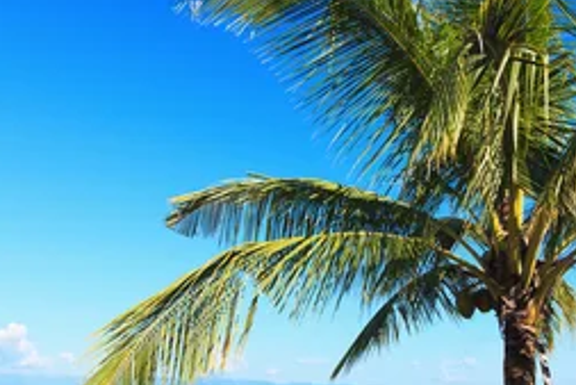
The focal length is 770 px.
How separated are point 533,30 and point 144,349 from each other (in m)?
4.31

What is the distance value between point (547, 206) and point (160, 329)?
326 cm

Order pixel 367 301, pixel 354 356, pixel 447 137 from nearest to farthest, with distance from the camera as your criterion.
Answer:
pixel 447 137
pixel 367 301
pixel 354 356

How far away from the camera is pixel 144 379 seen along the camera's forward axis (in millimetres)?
5947

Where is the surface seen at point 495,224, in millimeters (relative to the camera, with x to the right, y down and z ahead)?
(1961, 298, 7153)

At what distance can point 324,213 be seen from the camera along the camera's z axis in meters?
7.90

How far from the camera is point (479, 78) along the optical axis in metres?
6.70

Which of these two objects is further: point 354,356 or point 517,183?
point 354,356

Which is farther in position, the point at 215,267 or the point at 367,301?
the point at 367,301

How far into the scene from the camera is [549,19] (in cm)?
699

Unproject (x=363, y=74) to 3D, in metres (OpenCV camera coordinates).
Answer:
(0.72, -1.12, 7.30)

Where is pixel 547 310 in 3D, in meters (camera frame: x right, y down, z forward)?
(3.39, 1.54, 9.81)

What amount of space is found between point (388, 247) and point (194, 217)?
2.43 m

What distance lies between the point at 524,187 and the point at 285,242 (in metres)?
2.54

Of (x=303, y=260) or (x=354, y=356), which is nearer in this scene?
(x=303, y=260)

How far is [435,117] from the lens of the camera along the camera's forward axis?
607 cm

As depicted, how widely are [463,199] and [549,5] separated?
1961 mm

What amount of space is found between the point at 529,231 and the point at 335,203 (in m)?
1.94

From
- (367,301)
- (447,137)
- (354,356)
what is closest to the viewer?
(447,137)

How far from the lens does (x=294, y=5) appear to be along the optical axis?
7136mm

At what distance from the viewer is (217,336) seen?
6.20m

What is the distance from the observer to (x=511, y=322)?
279 inches

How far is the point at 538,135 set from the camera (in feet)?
23.4
